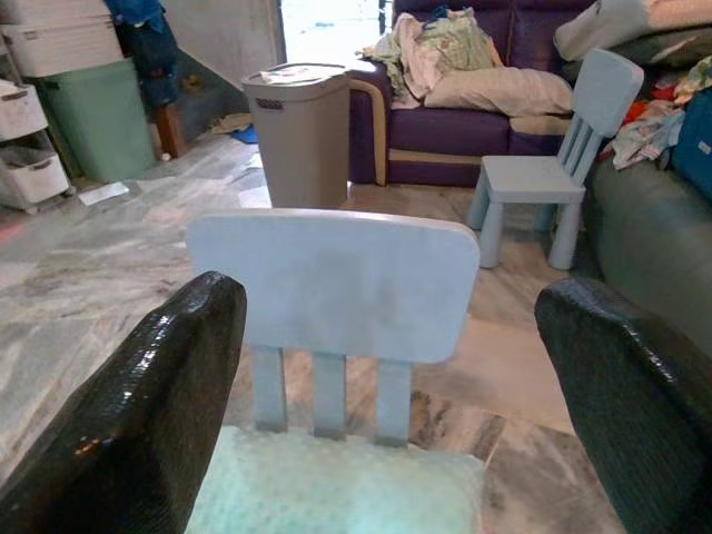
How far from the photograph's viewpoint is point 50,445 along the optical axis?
0.056 metres

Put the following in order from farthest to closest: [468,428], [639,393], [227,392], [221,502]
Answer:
[468,428]
[221,502]
[227,392]
[639,393]

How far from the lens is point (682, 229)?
2.755 feet

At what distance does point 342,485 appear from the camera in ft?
1.616

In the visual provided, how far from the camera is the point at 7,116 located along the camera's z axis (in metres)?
1.514

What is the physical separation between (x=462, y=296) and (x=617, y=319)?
424 mm

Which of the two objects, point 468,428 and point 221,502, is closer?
point 221,502

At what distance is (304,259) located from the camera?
514 millimetres

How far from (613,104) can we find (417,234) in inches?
35.92

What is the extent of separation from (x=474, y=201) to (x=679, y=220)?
670 mm

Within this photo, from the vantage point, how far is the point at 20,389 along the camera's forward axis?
1.042 meters

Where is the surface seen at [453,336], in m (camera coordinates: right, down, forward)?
(0.108, 0.083, 0.513)

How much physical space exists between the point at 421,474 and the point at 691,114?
3.006 ft

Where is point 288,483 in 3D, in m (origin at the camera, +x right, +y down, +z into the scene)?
(-0.078, 0.244, 0.497)

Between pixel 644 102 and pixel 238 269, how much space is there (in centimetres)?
118.9

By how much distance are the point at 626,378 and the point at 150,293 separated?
1.400 m

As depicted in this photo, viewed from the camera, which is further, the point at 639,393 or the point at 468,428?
the point at 468,428

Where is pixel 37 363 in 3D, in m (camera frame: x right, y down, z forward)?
(-0.798, 0.246, 1.105)

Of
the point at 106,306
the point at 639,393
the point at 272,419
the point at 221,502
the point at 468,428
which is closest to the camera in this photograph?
the point at 639,393

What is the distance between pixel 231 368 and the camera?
0.094 m

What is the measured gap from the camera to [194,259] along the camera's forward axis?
534 millimetres

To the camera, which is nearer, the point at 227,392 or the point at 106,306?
the point at 227,392

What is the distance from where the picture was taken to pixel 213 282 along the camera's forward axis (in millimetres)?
92
